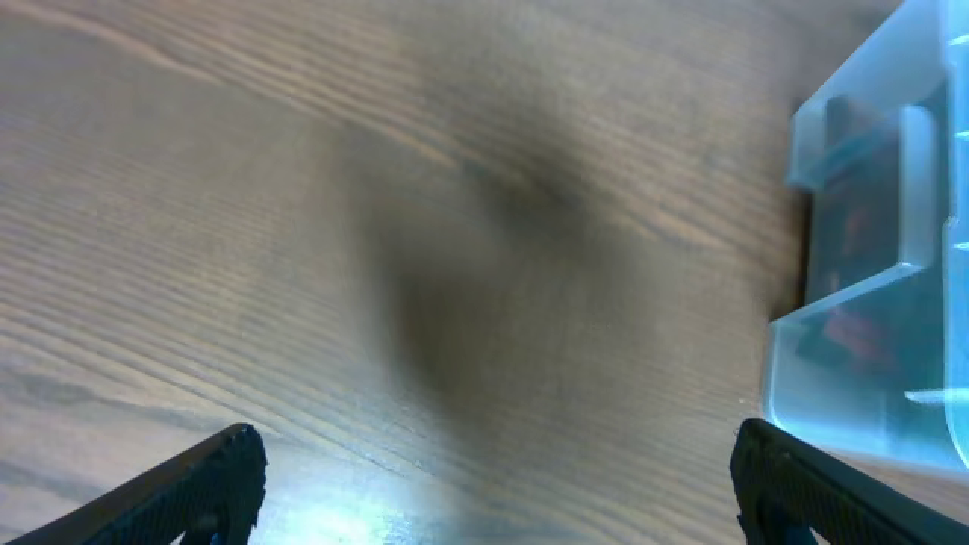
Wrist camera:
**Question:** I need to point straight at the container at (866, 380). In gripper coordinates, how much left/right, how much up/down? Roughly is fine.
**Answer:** Move the gripper 19 centimeters to the right and 8 centimeters down.

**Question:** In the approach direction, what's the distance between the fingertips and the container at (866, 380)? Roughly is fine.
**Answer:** I'd say 12 centimeters.

